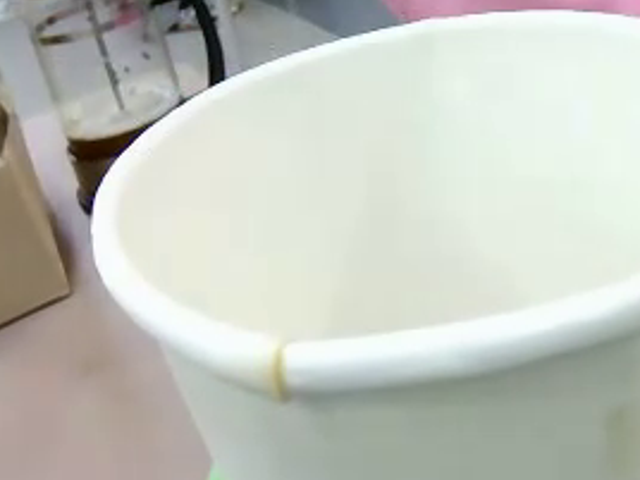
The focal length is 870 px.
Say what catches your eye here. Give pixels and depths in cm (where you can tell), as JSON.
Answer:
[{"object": "white paper cup", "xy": [464, 323]}, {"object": "drink", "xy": [118, 115], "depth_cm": 50.0}]

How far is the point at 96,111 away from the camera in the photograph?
1.636 ft

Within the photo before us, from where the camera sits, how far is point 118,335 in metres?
0.45

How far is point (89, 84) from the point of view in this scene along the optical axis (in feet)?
1.62

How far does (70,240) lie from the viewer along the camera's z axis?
56.1 cm

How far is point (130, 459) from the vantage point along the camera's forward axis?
1.195 ft

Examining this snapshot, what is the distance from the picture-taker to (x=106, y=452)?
37.0 centimetres

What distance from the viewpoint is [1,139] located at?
547 mm
